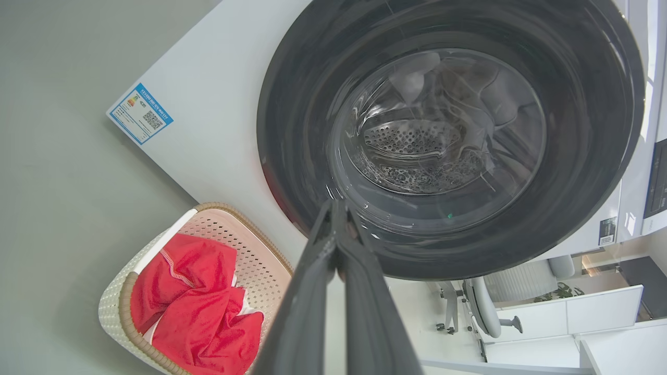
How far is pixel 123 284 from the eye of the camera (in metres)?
0.314

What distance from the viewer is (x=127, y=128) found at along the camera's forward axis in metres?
0.443

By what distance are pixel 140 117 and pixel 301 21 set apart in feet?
1.083

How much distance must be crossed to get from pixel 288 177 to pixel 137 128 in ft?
0.967

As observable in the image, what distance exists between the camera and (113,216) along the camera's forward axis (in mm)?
411

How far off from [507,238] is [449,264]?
10.7 cm

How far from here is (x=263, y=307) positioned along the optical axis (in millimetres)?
529

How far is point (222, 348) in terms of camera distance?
1.410ft

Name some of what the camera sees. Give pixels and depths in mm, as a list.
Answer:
- laundry basket (234, 250): 471 mm

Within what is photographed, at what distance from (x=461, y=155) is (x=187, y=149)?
458 millimetres

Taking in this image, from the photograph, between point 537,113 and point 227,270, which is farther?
point 227,270

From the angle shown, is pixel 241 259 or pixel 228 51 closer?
pixel 228 51

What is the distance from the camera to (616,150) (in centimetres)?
27.8

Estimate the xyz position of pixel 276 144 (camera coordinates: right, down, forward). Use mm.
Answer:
(-84, -80, 372)

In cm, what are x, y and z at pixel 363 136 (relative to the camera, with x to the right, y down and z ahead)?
(4.6, -9.9, 40.1)

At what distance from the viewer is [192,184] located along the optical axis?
0.486 metres

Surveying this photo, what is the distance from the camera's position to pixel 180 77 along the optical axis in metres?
0.370

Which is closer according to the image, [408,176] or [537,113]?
[537,113]
